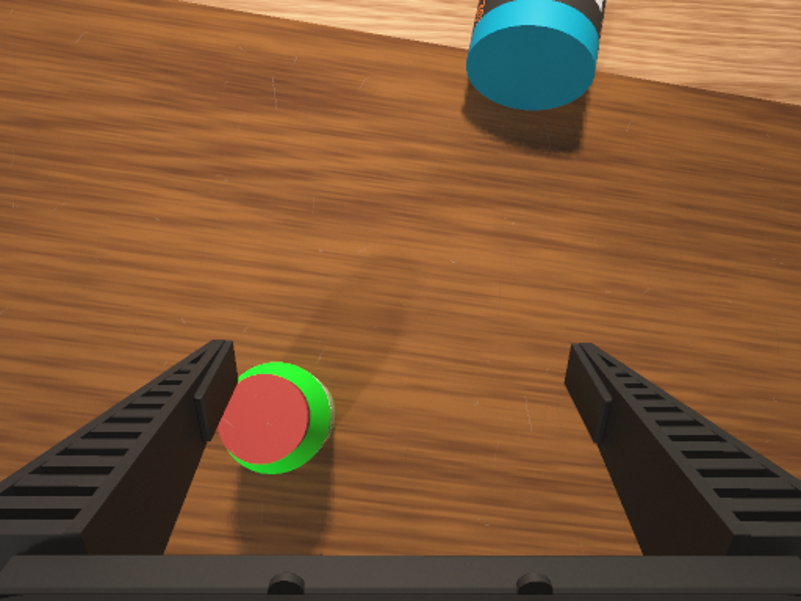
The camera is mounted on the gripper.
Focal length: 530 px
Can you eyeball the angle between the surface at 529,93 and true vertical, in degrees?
0
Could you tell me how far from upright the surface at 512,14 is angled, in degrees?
56
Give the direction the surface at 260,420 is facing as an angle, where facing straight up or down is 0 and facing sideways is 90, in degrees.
0
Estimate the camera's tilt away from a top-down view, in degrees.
13
